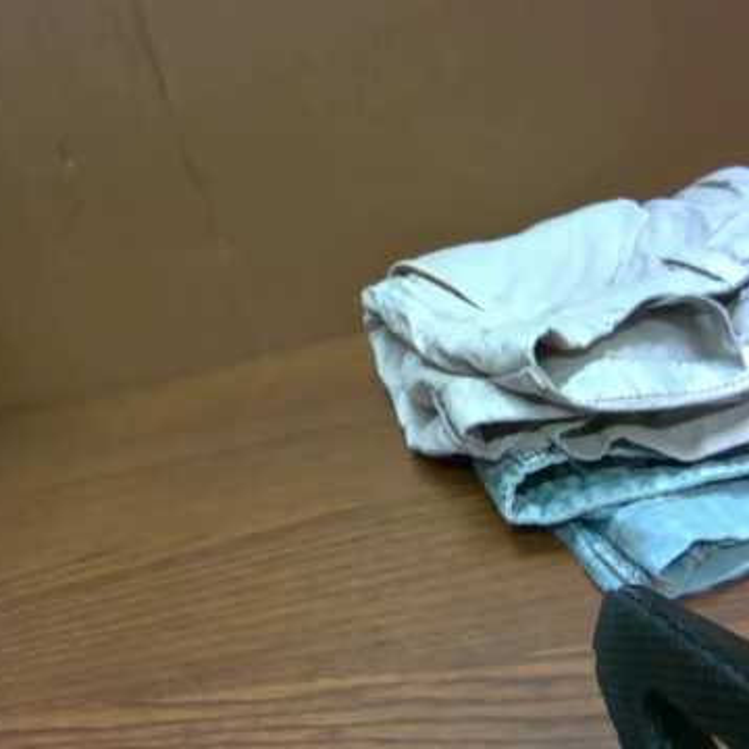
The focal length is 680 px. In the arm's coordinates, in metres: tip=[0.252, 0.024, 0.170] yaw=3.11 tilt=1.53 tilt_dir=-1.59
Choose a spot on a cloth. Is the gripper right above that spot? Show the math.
Cloth: pixel (643, 308)
Spot straight below the gripper: below the picture
Offset right in the picture ≈ 0.159 m
Offset up in the picture ≈ 0.244 m
Picture right, in the arm's axes = (cos(yaw), sin(yaw)) = (cos(3.11), sin(3.11)) = (-1.000, 0.032)
Picture up, in the arm's axes = (-sin(yaw), cos(yaw)) = (-0.032, -1.000)
Move = offset right * picture right + offset up * picture up = 0.159 * (-1.000, 0.032) + 0.244 * (-0.032, -1.000) = (-0.167, -0.239) m
New position = tip + move = (0.252, 0.024) + (-0.167, -0.239) = (0.085, -0.215) m
Distance to move = sqrt((-0.167)^2 + (-0.239)^2) = 0.292 m
Lined up (within 0.02 m)? 0.292 >= 0.02, so no
